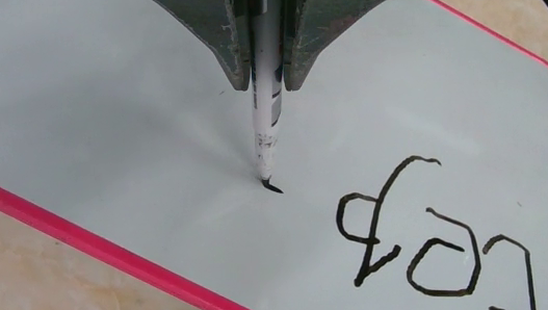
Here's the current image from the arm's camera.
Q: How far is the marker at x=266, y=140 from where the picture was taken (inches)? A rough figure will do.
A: About 6in.
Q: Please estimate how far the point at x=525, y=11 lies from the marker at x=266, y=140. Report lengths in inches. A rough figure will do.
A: It comes to 13in.
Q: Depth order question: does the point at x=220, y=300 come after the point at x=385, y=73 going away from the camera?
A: no
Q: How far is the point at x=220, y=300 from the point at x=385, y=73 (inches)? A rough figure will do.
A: About 7in apart.
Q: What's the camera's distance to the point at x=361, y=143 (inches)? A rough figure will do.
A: Depth: 9in.
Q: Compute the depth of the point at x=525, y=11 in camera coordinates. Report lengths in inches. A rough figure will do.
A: Approximately 16in.
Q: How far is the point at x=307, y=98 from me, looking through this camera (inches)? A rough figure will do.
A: It's about 9in away.
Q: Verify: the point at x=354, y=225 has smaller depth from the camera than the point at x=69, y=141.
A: no
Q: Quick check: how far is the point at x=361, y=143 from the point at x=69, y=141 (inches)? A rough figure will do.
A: They're about 5in apart.
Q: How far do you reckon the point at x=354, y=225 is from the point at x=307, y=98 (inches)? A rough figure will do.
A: Estimated: 3in.
